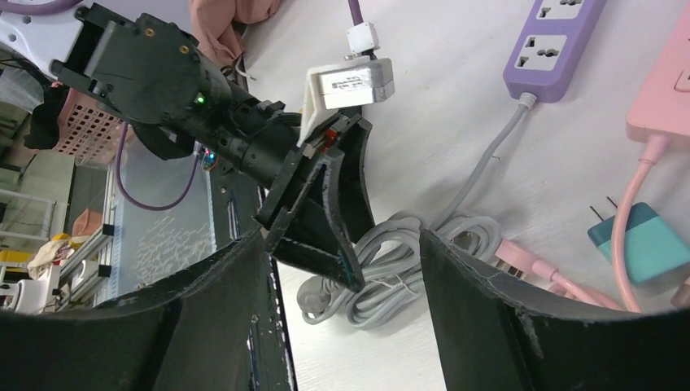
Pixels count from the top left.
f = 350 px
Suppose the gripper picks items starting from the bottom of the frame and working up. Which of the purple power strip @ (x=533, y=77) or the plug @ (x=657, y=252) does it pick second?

the purple power strip

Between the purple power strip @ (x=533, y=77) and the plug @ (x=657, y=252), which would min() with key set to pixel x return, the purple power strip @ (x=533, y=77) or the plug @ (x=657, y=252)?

the purple power strip

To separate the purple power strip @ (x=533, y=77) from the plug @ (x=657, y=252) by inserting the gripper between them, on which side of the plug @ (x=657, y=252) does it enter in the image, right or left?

left

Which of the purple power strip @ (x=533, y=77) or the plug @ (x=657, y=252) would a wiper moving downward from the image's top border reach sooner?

the purple power strip

